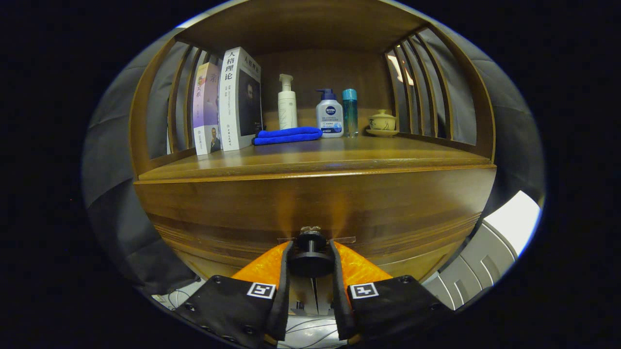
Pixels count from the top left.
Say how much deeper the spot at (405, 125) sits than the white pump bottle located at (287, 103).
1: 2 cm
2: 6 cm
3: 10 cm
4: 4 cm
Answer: 2
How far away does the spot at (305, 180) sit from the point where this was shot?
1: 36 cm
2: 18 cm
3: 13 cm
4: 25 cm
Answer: 3
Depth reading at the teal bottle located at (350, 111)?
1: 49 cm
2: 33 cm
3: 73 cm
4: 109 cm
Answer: 2
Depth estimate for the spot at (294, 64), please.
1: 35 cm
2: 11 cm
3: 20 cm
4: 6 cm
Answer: 1
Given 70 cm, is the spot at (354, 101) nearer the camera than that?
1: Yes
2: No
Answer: 1
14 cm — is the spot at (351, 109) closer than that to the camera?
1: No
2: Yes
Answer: 1
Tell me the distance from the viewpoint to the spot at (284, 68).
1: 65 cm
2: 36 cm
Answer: 2
